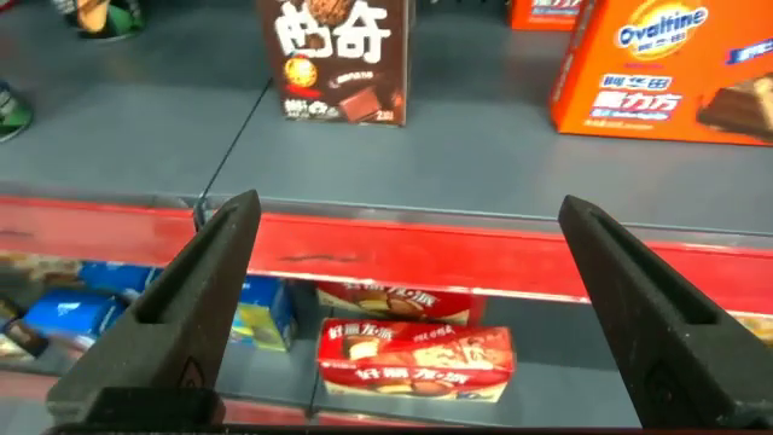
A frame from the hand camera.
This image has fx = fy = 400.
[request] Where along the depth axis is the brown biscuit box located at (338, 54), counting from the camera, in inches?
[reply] 10 inches
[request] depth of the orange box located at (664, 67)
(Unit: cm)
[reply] 23 centimetres
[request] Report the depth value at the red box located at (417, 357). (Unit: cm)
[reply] 47 centimetres
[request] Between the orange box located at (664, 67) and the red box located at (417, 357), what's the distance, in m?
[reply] 0.37 metres
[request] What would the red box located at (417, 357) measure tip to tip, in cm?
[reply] 23 centimetres
